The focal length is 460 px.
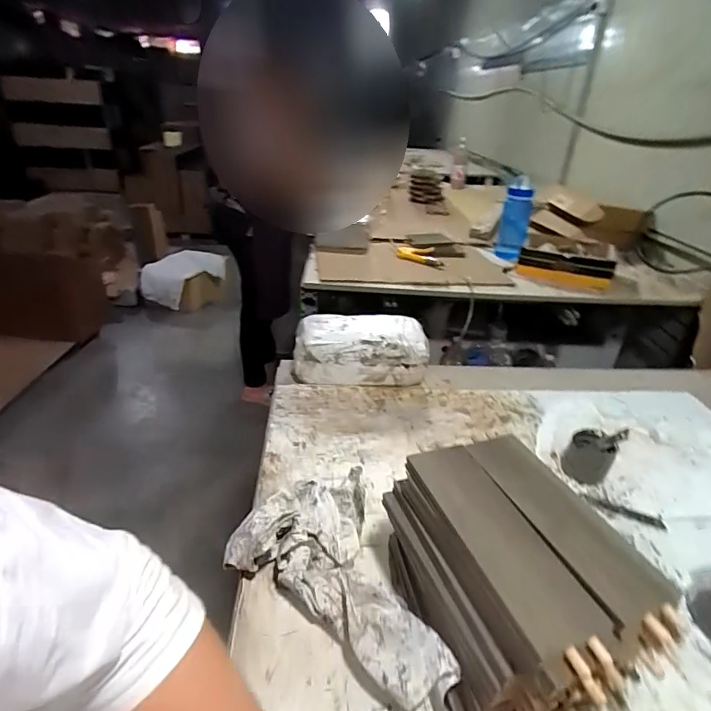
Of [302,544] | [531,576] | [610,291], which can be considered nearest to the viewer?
[531,576]

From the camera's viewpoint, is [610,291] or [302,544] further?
[610,291]

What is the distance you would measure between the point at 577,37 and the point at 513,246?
1079 millimetres

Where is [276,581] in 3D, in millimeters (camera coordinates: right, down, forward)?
(-89, 252, 519)

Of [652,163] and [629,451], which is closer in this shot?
[629,451]

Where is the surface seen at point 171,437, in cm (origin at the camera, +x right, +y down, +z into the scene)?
(-92.1, 40.9, 232.9)

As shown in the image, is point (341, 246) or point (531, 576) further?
point (341, 246)

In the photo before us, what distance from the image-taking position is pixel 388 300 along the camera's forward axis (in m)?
1.63

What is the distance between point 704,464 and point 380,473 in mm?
503

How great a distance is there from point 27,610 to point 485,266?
1627 mm

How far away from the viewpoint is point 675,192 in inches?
57.55

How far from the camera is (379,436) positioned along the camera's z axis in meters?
0.76

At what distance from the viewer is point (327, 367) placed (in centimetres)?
87.1

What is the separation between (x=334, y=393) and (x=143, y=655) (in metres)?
0.62

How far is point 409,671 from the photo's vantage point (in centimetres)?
41.1

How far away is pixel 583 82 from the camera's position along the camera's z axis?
2.06 m

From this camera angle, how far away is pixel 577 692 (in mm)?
323

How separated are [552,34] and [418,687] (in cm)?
254.4

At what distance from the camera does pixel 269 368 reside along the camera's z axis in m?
2.69

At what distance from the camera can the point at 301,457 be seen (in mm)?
710

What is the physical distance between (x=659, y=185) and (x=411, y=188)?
127.7cm

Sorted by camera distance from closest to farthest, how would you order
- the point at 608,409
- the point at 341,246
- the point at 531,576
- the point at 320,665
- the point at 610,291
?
the point at 531,576
the point at 320,665
the point at 608,409
the point at 610,291
the point at 341,246

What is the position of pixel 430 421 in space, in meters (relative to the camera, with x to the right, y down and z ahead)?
(0.132, 0.115, 0.808)
